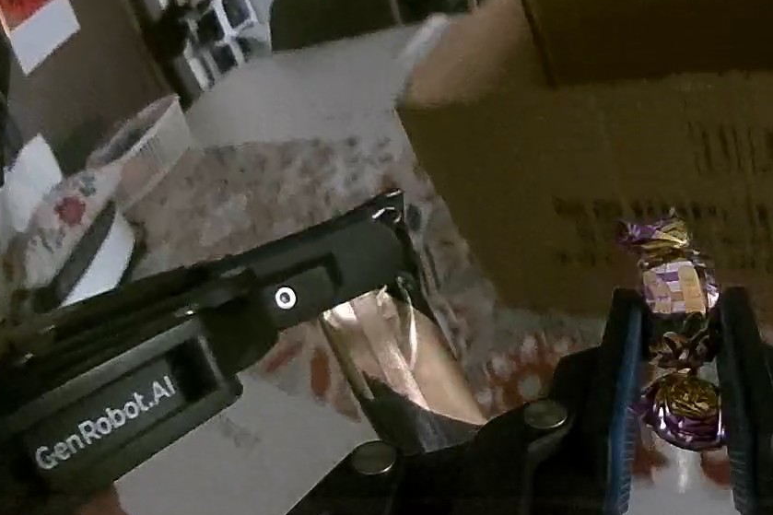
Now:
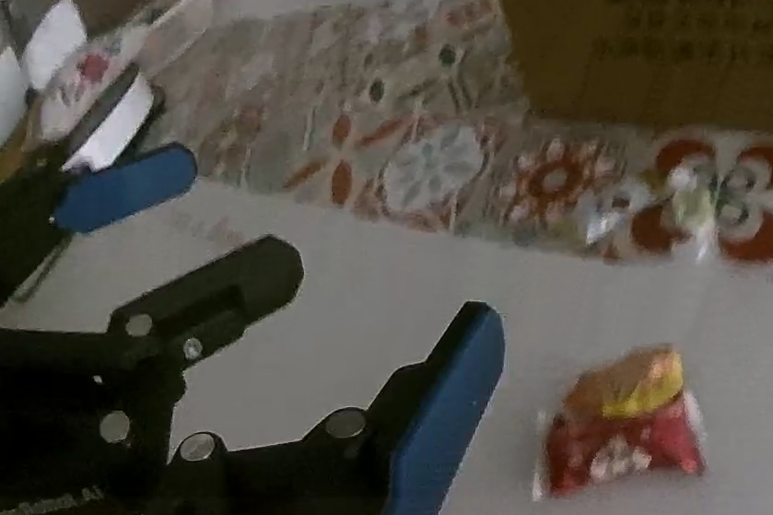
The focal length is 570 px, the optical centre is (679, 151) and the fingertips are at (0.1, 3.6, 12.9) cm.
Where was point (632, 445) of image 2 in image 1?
out of view
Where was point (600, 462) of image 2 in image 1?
out of view
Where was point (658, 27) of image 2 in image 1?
[616, 240]
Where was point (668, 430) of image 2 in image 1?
out of view
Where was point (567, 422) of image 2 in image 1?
out of view
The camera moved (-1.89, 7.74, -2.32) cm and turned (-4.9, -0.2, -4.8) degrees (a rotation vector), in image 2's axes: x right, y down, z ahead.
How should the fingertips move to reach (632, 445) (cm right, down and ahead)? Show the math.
In image 1: out of view, so can't triangulate
Estimated depth ≈ 17.8 cm
Right of the camera ≈ -1.6 cm
Down from the camera ≈ 10.1 cm
Offset = (right, down, depth) − fingertips = (-1.6, 10.1, 17.8) − (0.1, 3.6, 12.9) = (-1.7, 6.5, 4.9) cm
Would the fingertips close on that exact spot? no
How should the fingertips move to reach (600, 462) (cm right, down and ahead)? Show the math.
In image 1: out of view, so can't triangulate
Estimated depth ≈ 17.6 cm
Right of the camera ≈ -2.8 cm
Down from the camera ≈ 10.8 cm
Offset = (right, down, depth) − fingertips = (-2.8, 10.8, 17.6) − (0.1, 3.6, 12.9) = (-2.9, 7.2, 4.7) cm
Would the fingertips close on that exact spot? no
